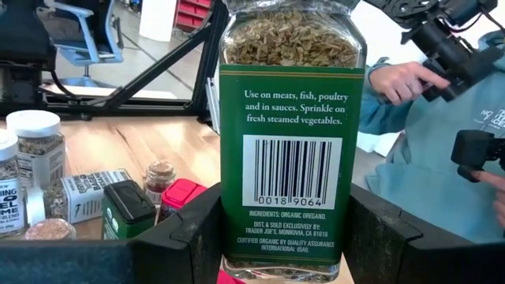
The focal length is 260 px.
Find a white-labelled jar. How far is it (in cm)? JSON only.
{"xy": [34, 125], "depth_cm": 27.1}
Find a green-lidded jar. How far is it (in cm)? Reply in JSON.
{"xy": [129, 208], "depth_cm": 24.2}
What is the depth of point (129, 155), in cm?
45.8
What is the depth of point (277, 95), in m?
0.071
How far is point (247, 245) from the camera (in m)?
0.083
